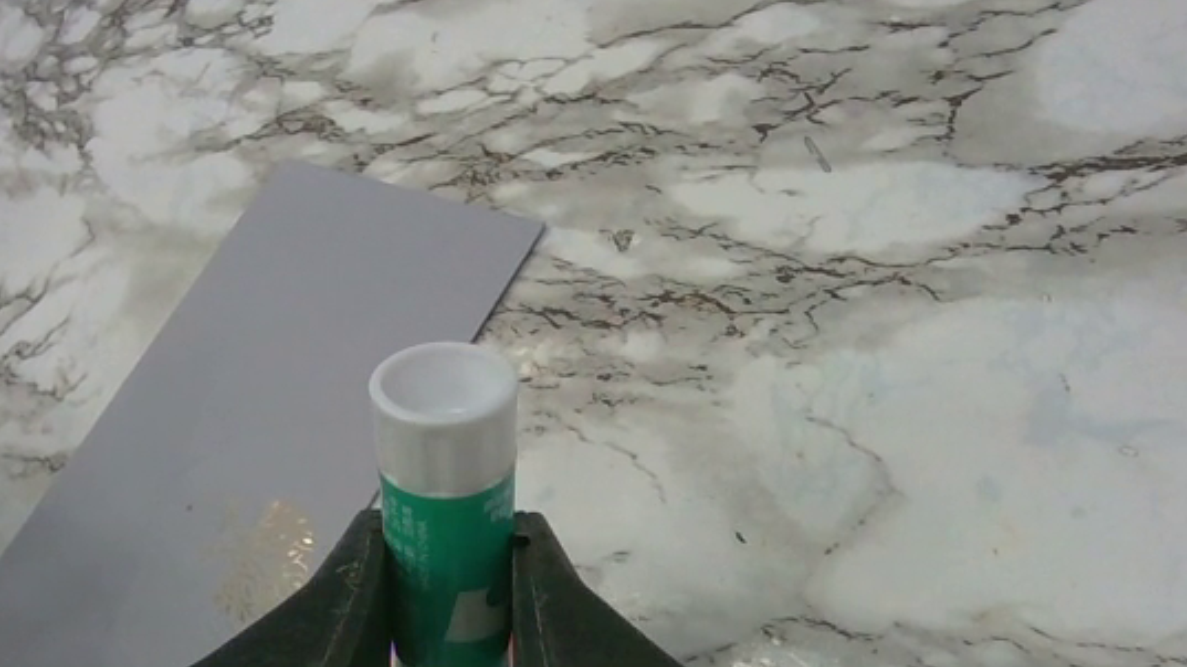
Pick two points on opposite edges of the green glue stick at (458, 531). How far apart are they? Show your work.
Real size ≈ 1.8 cm
Edges: (385, 531), (511, 531)
Apparent size = 511 − 385 = 126 px
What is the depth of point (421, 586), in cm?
12.6
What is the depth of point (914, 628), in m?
0.15
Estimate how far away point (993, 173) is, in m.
0.18
